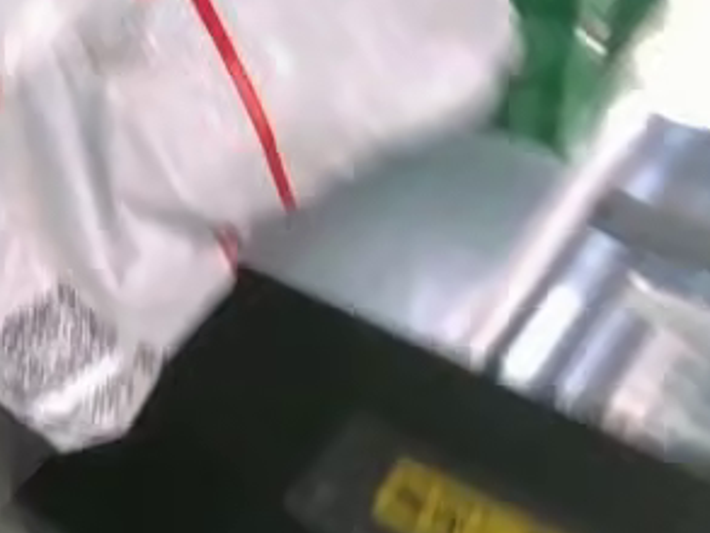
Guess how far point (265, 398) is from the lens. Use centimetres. 38.0 cm
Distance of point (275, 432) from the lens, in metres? 0.372 m
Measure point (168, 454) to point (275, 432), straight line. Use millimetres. 39 mm
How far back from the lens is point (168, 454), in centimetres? 36.9 cm
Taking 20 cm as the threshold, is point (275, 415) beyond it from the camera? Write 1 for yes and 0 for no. 1
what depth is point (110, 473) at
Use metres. 0.367 m
